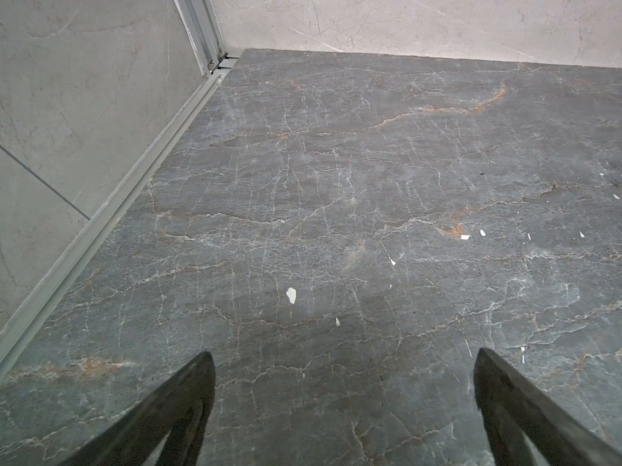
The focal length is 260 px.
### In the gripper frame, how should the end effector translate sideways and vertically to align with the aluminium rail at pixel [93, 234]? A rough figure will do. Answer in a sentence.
The sideways and vertical offset from the gripper's axis to the aluminium rail at pixel [93, 234] is 23 cm to the left and 3 cm down.

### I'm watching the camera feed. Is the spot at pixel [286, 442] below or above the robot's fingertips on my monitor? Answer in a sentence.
In the picture, the spot at pixel [286, 442] is below the robot's fingertips.

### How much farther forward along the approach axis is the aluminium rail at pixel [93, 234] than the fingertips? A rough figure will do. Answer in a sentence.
The remaining forward travel before the fingers are even with the aluminium rail at pixel [93, 234] is 16 cm.

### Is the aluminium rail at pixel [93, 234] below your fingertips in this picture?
No.

